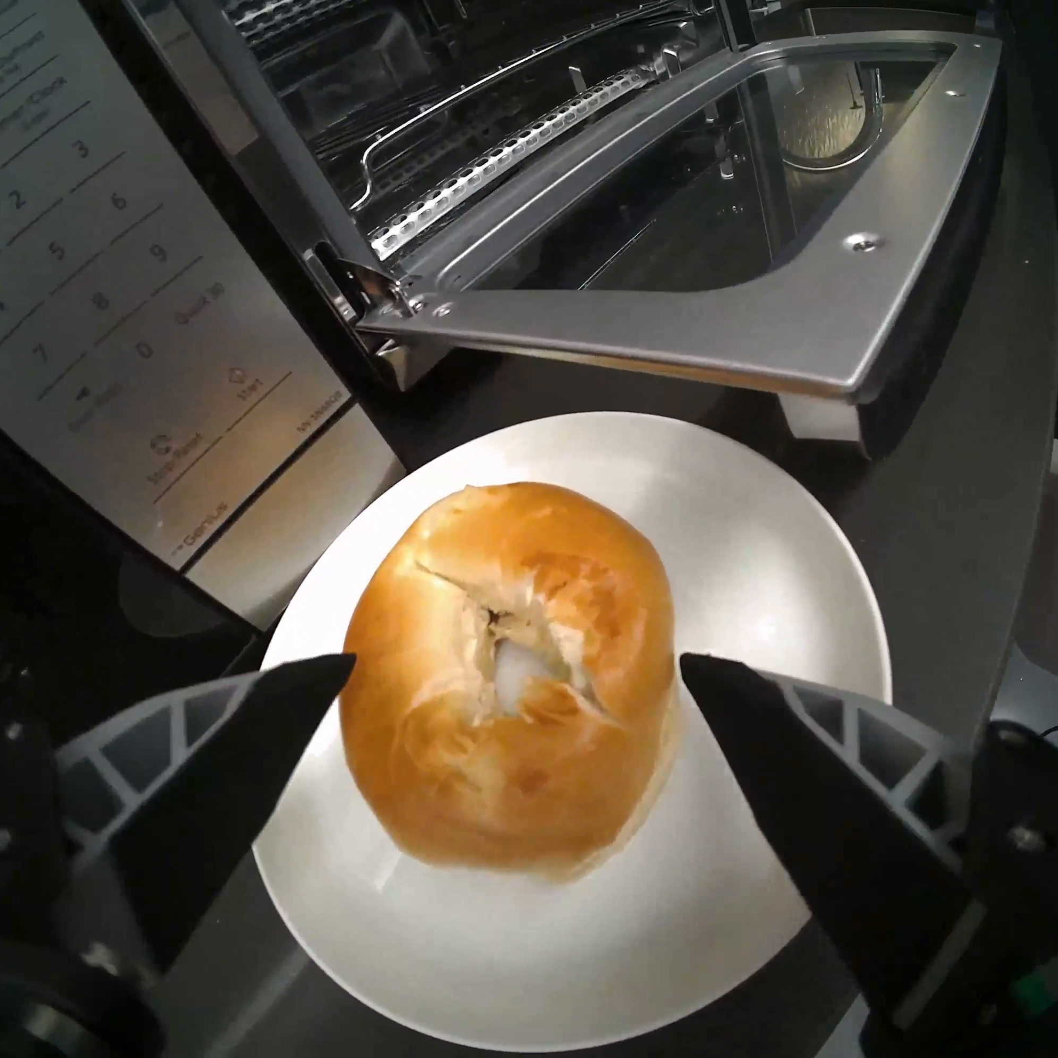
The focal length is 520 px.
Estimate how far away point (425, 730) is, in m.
0.114
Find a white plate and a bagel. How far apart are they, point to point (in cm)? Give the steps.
White plate: at (474, 956), depth: about 11.0 cm
Bagel: at (545, 784), depth: about 10.0 cm
Offset in the image plane: about 5.4 cm
Depth offset = 11.0 - 10.0 = 1.0 cm
Total distance = sqrt(offset in the image plane^2 + depth offset^2) = sqrt(5.4^2 + 1.0^2) = 5.5 cm
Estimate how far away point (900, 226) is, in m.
0.102
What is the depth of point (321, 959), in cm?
10.8
